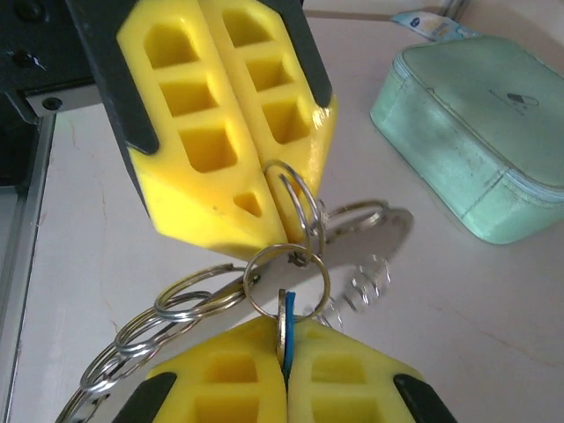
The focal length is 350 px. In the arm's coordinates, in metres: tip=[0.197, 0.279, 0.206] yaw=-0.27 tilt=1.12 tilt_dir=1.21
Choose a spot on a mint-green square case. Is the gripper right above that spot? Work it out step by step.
Mint-green square case: pixel (471, 110)
Where the gripper would land: (234, 417)
Error right in the image ~ 0.225 m
Error up in the image ~ 0.285 m
Image right, in the arm's axes = (cos(yaw), sin(yaw)) = (cos(-0.27), sin(-0.27)) = (0.964, -0.267)
Image up, in the arm's axes = (-sin(yaw), cos(yaw)) = (0.267, 0.964)
Move = error right * image right + error up * image up = 0.225 * (0.964, -0.267) + 0.285 * (0.267, 0.964) = (0.293, 0.215) m
Goal = tip + move = (0.197, 0.279) + (0.293, 0.215) = (0.490, 0.494) m
Length of the move = sqrt(0.293**2 + 0.215**2) = 0.363 m
Lined up (within 0.02 m)? 0.363 >= 0.02, so no
